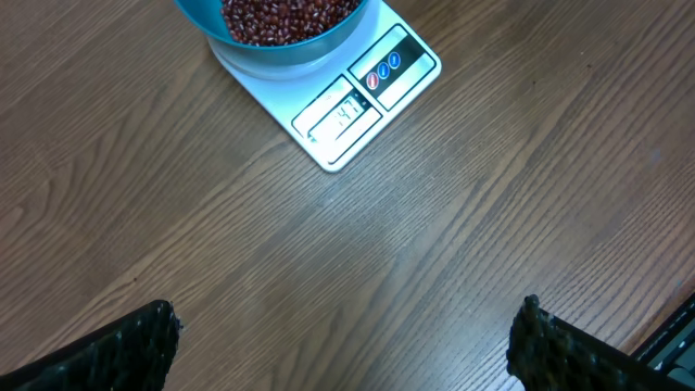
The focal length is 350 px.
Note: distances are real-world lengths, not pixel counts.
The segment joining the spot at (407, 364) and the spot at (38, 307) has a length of 35.3 centimeters.
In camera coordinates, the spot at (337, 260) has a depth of 33.1 centimeters.
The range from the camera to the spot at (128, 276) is 33.4 centimeters.
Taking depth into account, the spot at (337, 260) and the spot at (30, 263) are 29.8 centimeters apart.
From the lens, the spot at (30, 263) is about 33.8 centimeters away.
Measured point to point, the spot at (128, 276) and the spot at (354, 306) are 21.7 centimeters apart.
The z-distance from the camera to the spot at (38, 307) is 33.3 centimeters.
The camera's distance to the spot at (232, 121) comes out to 34.9 centimeters.
